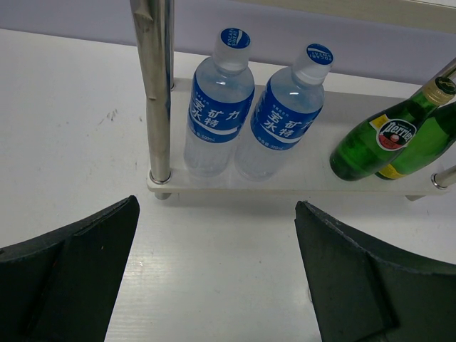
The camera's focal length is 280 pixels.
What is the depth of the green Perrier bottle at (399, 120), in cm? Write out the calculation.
True span ≈ 18.5 cm
Edges: (337, 175), (448, 78)
Apparent span = √((448 − 337)² + (175 − 78)²) = 147 px
Depth = focal length × true span ÷ apparent span = 280 × 18.5 ÷ 147 = 35.2 cm
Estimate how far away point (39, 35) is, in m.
0.53
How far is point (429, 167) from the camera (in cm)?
47.8
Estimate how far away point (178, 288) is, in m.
0.39
